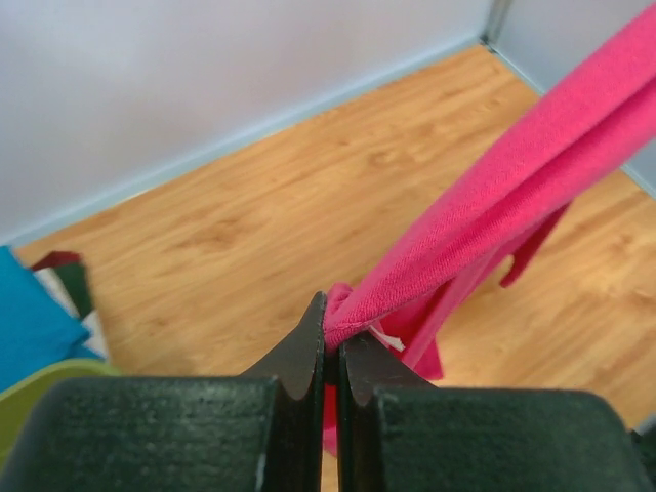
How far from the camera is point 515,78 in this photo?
2.672 ft

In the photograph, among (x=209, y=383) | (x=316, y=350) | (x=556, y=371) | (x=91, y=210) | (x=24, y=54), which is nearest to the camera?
(x=209, y=383)

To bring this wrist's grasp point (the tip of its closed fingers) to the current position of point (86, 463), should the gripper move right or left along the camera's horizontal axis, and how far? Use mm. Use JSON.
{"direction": "left", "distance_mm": 17}

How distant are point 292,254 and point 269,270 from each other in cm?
4.5

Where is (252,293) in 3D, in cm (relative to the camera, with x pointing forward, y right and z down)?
(61.9, -12.7, 6.9)

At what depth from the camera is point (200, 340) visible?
587mm

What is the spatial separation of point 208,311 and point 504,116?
2.130 ft

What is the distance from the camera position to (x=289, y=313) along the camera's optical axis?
0.605 metres

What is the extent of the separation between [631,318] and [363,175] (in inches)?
18.71

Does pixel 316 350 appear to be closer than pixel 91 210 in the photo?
Yes

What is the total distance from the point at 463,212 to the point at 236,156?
690 mm

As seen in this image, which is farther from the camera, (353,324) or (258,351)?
(258,351)

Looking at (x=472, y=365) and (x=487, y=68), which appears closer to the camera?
(x=472, y=365)

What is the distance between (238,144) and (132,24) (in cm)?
26.6

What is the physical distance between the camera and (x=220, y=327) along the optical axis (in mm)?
596

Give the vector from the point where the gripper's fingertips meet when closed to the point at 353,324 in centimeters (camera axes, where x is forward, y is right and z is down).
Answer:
(-4.3, 0.6, -0.1)

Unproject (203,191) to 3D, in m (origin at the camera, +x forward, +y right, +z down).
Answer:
(0.702, -0.231, -0.102)

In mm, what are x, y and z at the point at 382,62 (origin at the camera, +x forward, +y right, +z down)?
(801, 96, -376)

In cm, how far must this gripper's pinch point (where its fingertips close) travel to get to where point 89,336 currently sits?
47.6

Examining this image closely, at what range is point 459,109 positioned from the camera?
30.69 inches

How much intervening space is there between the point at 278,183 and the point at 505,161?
63.3cm

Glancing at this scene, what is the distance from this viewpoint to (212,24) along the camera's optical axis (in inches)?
22.31

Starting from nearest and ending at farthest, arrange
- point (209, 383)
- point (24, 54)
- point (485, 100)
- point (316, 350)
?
point (209, 383) < point (316, 350) < point (24, 54) < point (485, 100)

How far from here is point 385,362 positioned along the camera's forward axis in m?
0.086

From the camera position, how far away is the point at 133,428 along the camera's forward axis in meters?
0.030

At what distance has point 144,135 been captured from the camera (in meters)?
0.652

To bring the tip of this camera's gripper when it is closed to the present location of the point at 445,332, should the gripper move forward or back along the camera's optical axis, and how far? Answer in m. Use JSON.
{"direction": "forward", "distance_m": 0.439}
